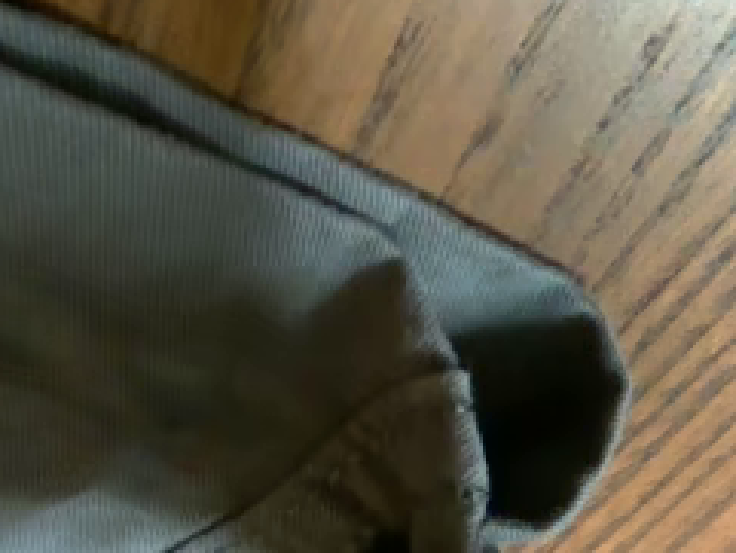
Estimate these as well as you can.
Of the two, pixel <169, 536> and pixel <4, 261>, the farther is pixel <169, 536>.
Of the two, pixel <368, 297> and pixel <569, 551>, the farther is pixel <569, 551>.
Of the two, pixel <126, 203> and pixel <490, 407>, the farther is pixel <490, 407>.
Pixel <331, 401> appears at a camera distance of 3.6 inches.
